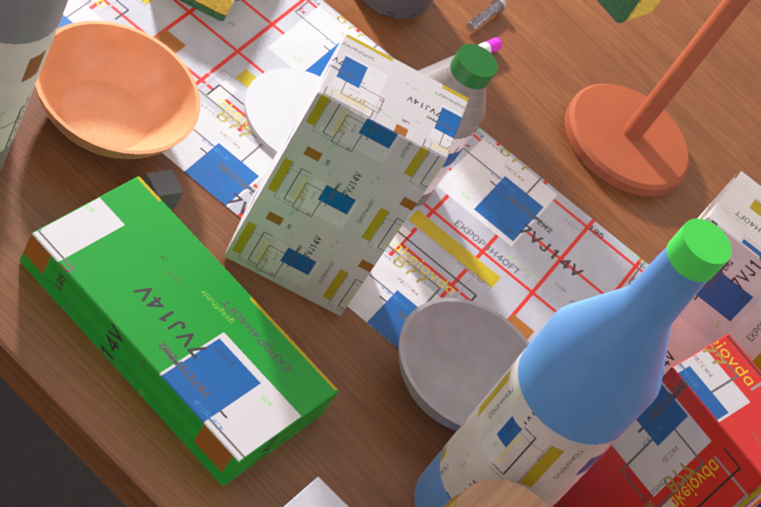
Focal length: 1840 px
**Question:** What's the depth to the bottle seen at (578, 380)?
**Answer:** 3.4 feet

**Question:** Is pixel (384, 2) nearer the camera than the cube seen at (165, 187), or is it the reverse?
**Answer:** the cube seen at (165, 187)

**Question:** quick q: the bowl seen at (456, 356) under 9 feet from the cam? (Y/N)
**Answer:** Y

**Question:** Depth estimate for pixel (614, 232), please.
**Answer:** 4.6 feet

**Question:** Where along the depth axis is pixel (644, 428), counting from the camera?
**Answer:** 3.7 feet

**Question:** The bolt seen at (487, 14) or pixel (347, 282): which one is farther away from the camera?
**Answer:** the bolt seen at (487, 14)

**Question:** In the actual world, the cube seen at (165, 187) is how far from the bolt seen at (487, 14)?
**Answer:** 1.2 feet

